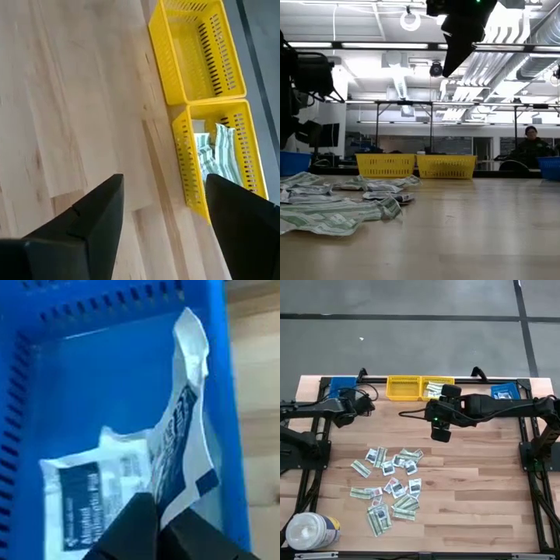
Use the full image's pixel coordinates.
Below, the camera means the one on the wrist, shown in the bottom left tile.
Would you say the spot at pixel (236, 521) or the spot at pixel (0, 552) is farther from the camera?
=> spot at pixel (0, 552)
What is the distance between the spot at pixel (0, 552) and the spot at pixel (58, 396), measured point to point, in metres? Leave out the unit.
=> 0.075
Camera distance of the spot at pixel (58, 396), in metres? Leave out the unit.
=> 0.206
